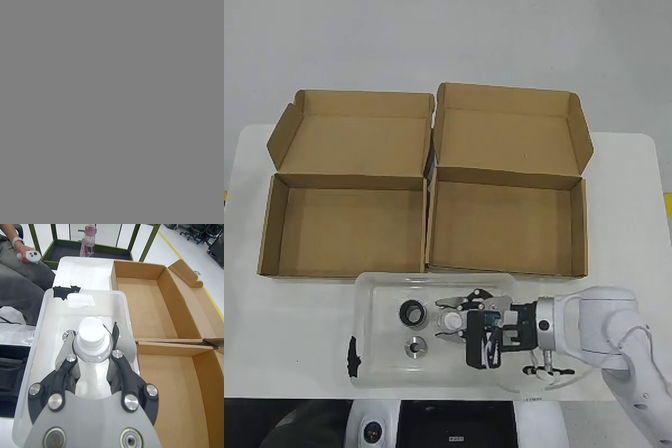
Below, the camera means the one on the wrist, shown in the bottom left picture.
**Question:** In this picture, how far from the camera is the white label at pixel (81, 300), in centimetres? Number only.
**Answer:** 27.3

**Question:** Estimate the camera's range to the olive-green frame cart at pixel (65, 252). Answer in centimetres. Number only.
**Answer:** 79.7

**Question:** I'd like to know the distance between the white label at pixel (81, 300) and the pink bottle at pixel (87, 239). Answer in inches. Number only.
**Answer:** 26.6

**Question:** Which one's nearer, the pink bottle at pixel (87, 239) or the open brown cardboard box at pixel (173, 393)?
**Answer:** open brown cardboard box

